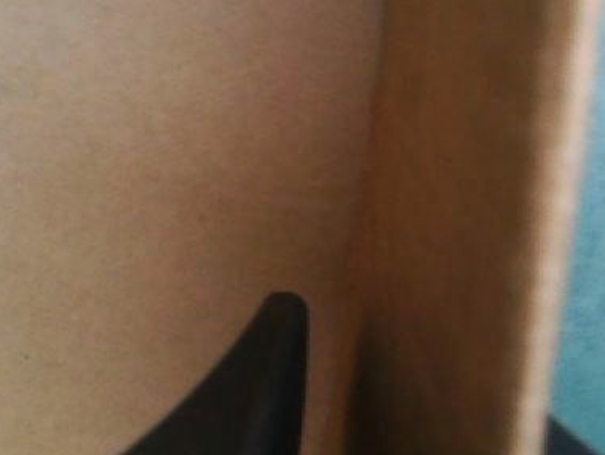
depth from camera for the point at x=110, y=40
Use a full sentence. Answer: Along the camera's viewing axis, the point at x=110, y=40 is 147 millimeters out.
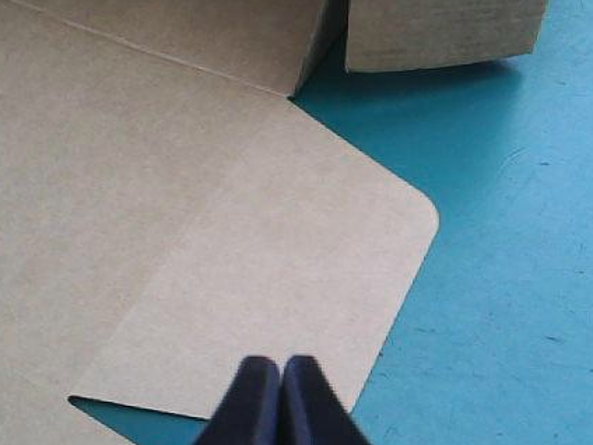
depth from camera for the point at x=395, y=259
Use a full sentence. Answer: Along the camera's viewing axis, the point at x=395, y=259 is 298 millimeters out.
